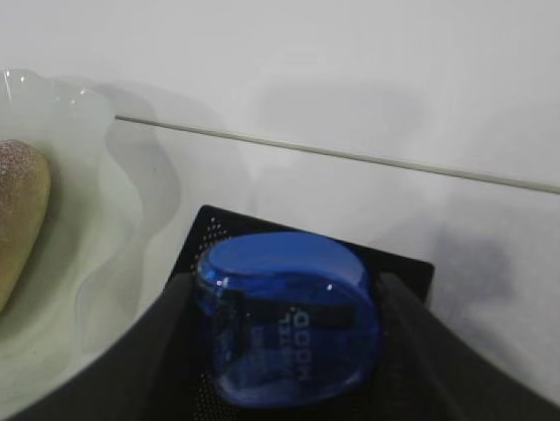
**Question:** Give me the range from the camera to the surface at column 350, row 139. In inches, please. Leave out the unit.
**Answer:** 10.7

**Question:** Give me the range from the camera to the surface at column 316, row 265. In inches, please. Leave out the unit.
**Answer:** 4.0

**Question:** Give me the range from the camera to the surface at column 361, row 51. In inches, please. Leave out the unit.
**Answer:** 11.6

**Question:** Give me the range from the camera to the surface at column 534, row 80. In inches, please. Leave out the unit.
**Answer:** 10.1

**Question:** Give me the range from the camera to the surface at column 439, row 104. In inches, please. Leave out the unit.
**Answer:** 10.5

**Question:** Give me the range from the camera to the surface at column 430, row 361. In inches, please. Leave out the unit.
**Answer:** 3.2

